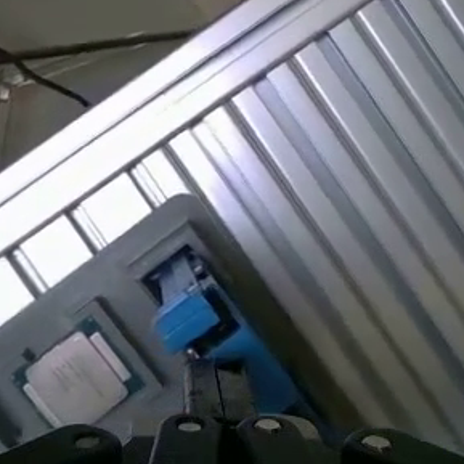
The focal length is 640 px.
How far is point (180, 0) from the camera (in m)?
1.133
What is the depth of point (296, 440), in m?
0.116
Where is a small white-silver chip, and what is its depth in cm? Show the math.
Position in the image: (76, 386)
Endpoints: (41, 410), (114, 353)
Size in the image = √((114 − 41)² + (410 − 353)²) = 93 px
Real size ≈ 4.8 cm
Distance from the camera = focal length × real size / size in the image = 640 × 4.8 / 93 = 33.0 cm
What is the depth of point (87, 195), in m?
0.341
